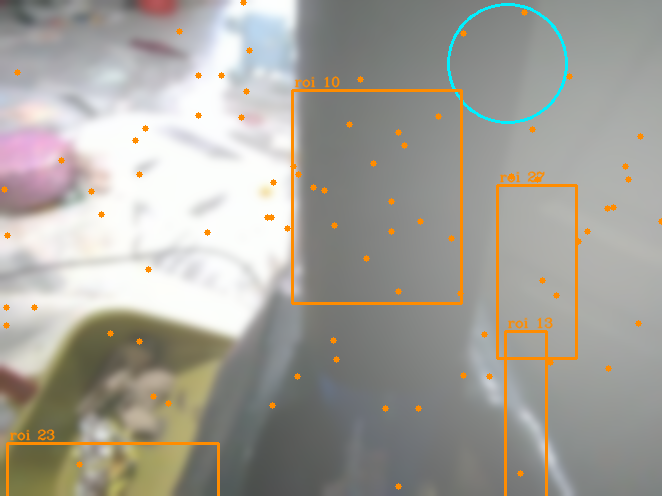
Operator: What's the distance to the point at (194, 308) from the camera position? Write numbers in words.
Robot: Ninety-nine centimetres.
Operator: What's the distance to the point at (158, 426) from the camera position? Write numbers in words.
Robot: Fifty-four centimetres.
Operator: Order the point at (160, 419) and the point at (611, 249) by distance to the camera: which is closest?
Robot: The point at (611, 249).
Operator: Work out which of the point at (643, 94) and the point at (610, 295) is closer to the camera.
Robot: The point at (643, 94).
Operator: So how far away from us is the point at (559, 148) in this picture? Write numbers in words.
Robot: Forty-two centimetres.
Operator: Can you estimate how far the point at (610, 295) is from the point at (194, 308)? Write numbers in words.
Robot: Eighty-two centimetres.
